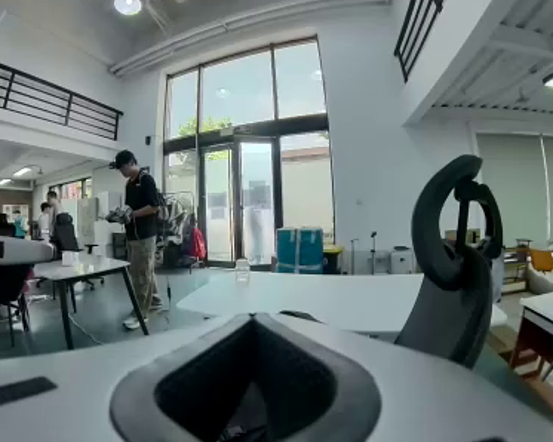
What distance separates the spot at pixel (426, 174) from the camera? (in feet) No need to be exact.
10 feet from the camera.
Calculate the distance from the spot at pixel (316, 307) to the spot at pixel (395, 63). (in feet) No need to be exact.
Estimated: 14 feet.
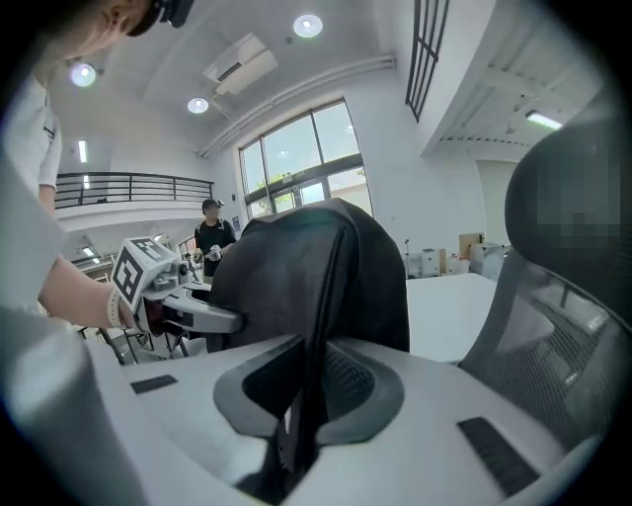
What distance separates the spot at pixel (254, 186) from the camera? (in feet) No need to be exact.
13 feet from the camera.
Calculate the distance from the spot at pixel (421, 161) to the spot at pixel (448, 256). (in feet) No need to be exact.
Estimated: 6 feet.
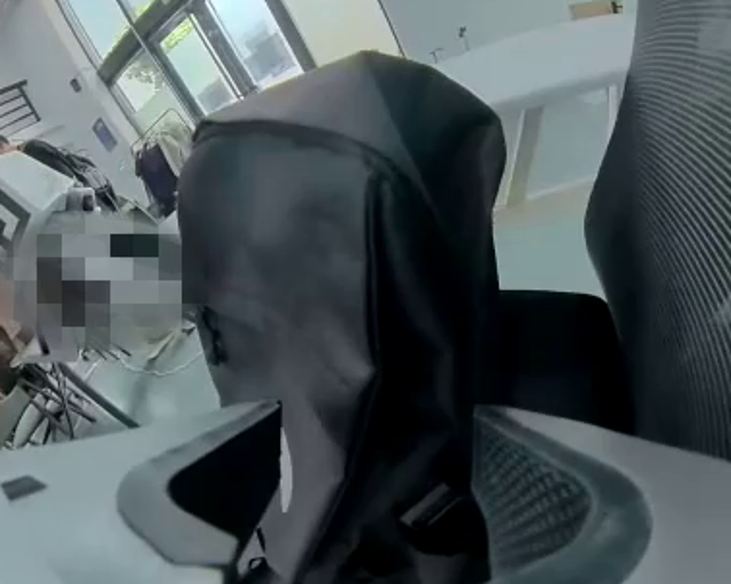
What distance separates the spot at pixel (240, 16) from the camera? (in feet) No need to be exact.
7 feet from the camera.
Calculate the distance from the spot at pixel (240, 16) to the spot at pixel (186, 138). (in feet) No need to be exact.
Estimated: 5 feet.
